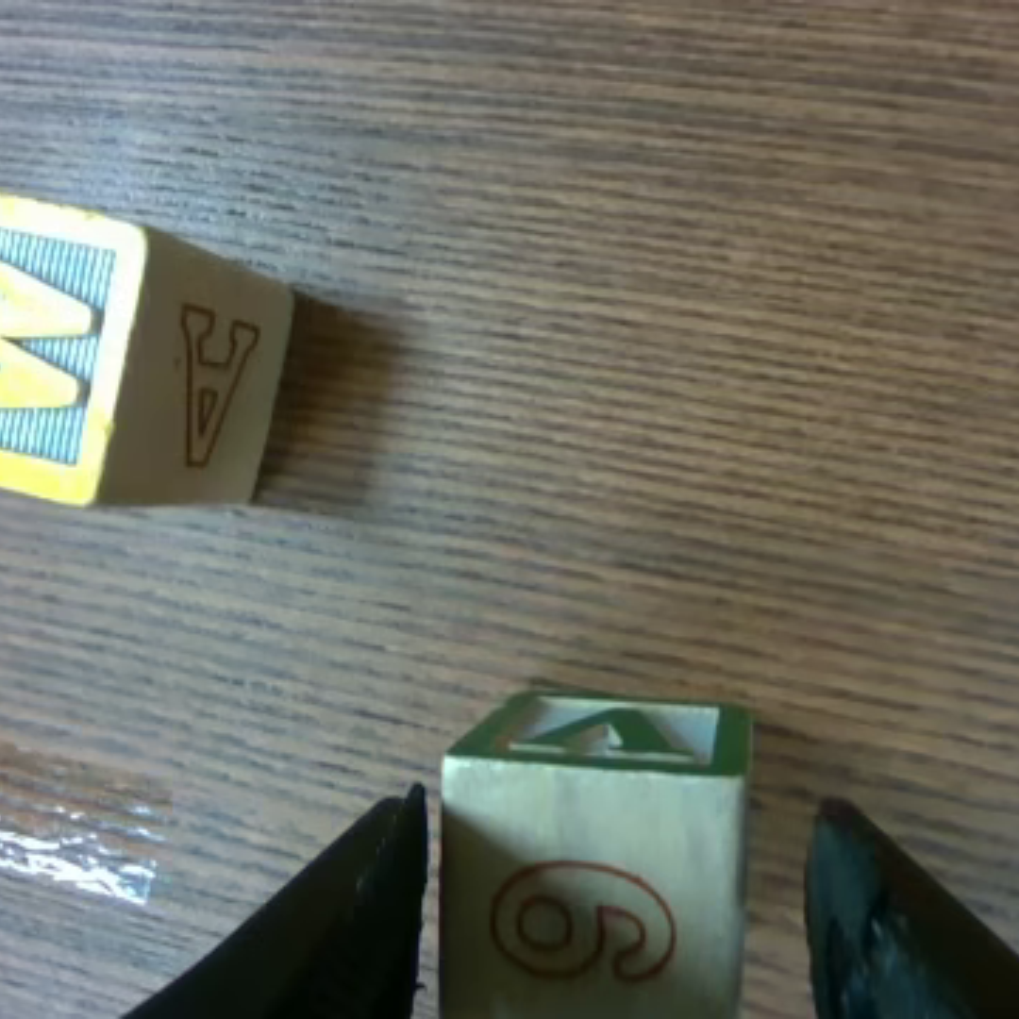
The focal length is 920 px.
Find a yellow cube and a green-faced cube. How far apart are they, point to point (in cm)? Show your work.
Yellow cube: at (80, 343), depth: about 9.4 cm
Green-faced cube: at (590, 779), depth: about 8.4 cm
Difference across the image: about 6.7 cm
Depth difference = 9.4 - 8.4 = 1.0 cm
Total distance = sqrt(difference across the image^2 + depth difference^2) = sqrt(6.7^2 + 1.0^2) = 6.8 cm
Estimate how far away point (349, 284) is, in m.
0.121
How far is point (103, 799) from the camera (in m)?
0.128
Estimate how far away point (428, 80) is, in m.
0.119
